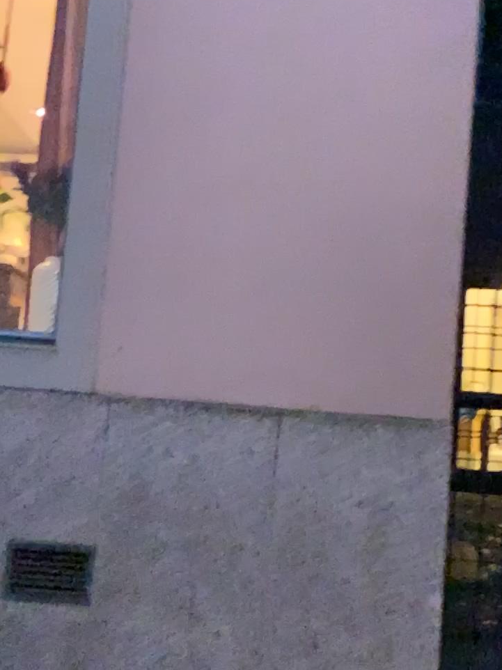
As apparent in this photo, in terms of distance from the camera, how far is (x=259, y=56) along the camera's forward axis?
4070 mm

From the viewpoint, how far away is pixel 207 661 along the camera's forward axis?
12.3ft

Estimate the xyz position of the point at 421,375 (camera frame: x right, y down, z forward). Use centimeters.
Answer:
(60, 14, 385)

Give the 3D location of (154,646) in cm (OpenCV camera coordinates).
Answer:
(-33, 106, 377)

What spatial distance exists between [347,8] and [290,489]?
1.76m

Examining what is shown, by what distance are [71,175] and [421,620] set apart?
202 centimetres

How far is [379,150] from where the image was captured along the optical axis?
398 centimetres

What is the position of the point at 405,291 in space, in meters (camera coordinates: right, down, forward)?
(0.55, -0.16, 3.90)

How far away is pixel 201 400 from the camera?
3913 mm

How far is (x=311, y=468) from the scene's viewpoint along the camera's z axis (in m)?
3.82

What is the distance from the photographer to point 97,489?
3886 millimetres

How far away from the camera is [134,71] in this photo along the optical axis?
13.5 ft

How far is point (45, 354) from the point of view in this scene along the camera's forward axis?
158 inches

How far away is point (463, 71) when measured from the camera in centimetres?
400
